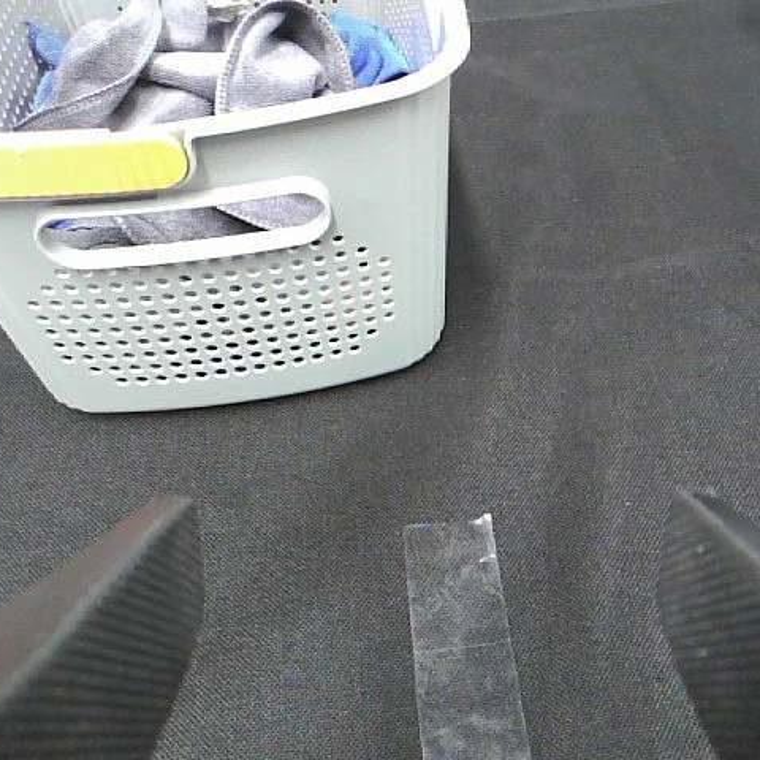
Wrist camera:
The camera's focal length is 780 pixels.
How far must the fingertips go to be at the basket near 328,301?
approximately 27.4 cm

Am I supposed to move up or down in my camera frame to point at the tape strip near 466,668?
down

How far away along the pointing direction is the tape strip near 466,668 from the gripper fingertips?
approximately 17.1 cm

